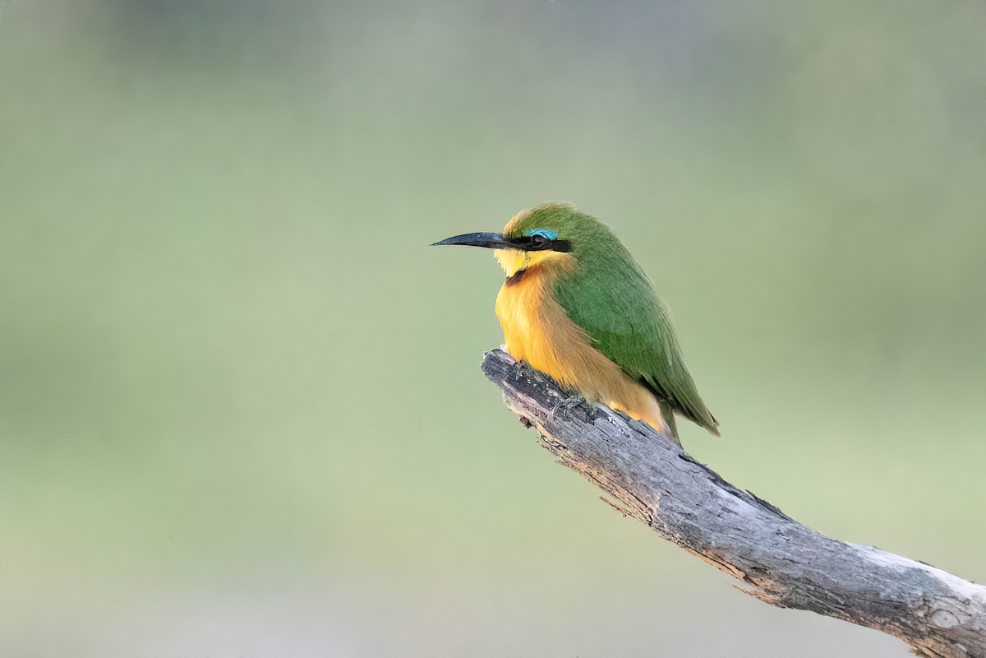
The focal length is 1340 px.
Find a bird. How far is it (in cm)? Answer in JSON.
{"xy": [590, 317], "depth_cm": 41.4}
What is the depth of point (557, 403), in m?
0.394
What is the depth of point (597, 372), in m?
0.413
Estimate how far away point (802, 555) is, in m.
0.354
